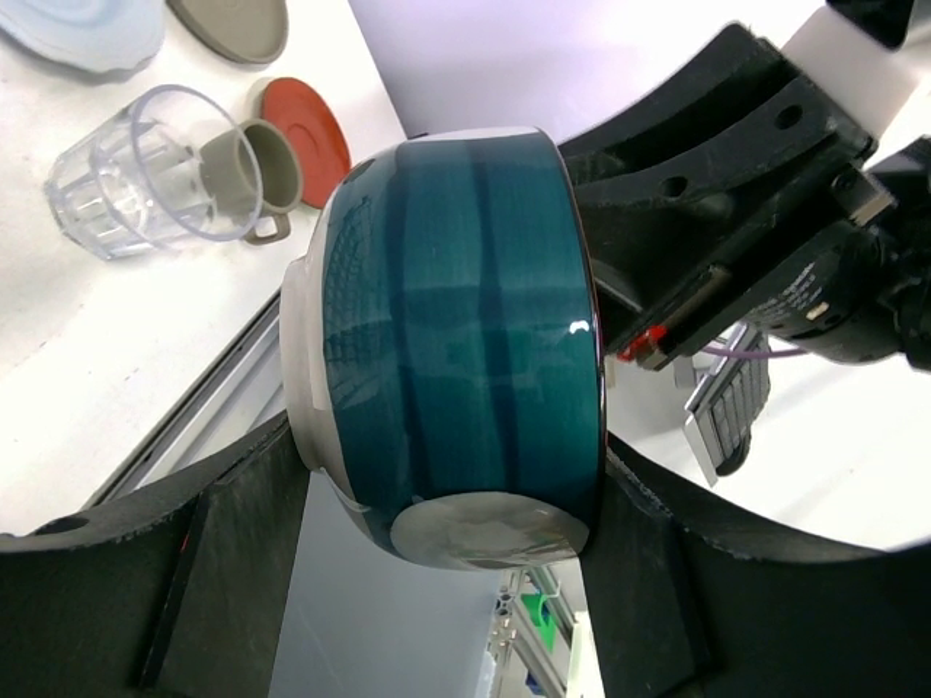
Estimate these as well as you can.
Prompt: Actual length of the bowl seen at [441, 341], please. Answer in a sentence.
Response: End to end, the bowl seen at [441, 341] spans about 9.3 centimeters.

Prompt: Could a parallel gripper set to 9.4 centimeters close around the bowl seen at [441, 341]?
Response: yes

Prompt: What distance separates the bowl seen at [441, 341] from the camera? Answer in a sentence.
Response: From the look of it, the bowl seen at [441, 341] is 9.9 centimeters from the camera.

